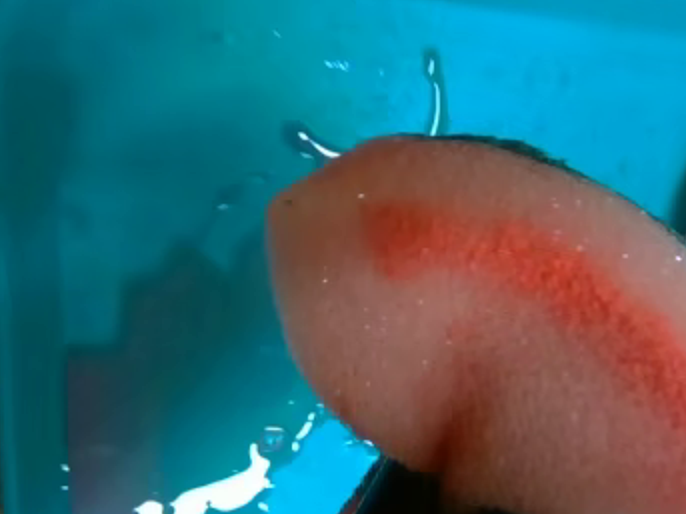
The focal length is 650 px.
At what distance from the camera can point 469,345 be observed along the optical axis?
7.2 centimetres

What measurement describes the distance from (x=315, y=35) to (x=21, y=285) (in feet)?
0.36

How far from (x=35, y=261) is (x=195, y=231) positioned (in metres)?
0.04

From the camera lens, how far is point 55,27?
0.602ft

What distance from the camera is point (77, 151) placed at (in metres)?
0.20

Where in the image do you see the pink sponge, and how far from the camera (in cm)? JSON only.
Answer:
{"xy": [535, 335], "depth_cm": 6.9}

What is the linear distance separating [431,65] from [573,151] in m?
0.06

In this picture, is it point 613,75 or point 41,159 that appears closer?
point 41,159

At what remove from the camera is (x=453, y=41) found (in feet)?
0.68

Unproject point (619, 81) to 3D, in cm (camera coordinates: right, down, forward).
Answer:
(9.9, -6.4, 21.9)

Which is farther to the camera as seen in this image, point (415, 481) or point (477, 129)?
point (477, 129)

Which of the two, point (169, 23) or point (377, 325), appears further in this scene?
point (169, 23)

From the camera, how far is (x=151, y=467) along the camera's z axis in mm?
229

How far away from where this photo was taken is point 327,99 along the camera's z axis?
0.673ft

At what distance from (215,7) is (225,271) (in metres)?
0.08

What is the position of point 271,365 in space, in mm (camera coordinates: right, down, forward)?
(-23, 36, 226)

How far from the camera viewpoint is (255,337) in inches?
8.76

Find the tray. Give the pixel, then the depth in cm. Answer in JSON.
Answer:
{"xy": [113, 165], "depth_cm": 20.0}

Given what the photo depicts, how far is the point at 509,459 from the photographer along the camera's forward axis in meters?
0.07
